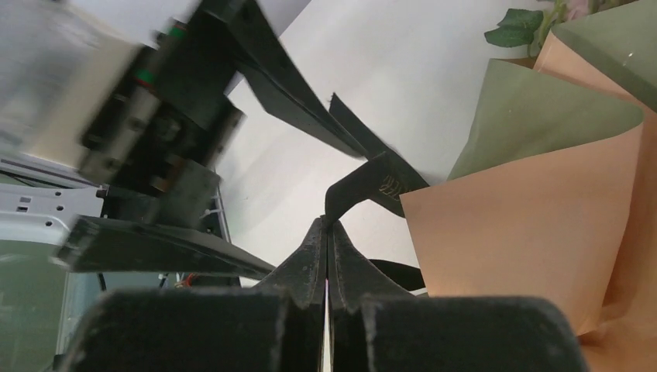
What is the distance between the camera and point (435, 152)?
1.031 ft

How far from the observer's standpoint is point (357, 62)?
0.42m

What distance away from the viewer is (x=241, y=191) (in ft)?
1.59

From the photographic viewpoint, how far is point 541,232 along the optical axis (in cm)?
15.4

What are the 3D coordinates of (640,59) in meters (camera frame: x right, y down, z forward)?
(0.156, -0.064, 0.167)

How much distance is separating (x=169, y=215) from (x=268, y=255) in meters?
0.24

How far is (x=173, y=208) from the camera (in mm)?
182

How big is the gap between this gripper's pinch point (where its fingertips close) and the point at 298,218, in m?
0.25

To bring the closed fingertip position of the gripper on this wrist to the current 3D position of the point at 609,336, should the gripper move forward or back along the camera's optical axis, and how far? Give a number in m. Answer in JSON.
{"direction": "forward", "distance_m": 0.027}

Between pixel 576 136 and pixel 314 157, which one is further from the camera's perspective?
pixel 314 157

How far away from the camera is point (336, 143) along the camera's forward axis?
209 mm

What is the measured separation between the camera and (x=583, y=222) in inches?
6.10

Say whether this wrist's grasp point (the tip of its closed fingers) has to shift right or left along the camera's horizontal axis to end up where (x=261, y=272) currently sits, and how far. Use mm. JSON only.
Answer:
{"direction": "left", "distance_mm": 37}

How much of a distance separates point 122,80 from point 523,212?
0.18 meters

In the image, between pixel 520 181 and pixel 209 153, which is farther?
pixel 209 153

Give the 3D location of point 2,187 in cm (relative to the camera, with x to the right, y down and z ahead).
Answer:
(-32.5, 0.2, 32.8)

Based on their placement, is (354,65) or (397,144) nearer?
(397,144)

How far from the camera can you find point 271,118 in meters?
0.49

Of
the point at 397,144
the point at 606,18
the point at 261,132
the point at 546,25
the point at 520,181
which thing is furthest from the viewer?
the point at 261,132

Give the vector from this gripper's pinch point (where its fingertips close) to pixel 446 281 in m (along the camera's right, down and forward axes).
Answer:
(0.055, 0.027, 0.005)

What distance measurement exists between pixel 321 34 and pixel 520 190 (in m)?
0.41

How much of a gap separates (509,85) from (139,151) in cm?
20.6

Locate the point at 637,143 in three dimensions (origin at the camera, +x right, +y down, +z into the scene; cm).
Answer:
(13.9, -1.9, 15.0)

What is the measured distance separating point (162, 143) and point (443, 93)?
0.860ft

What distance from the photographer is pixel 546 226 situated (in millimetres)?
154

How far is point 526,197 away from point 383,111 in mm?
237

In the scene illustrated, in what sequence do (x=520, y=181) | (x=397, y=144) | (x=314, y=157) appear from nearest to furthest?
(x=520, y=181) → (x=397, y=144) → (x=314, y=157)
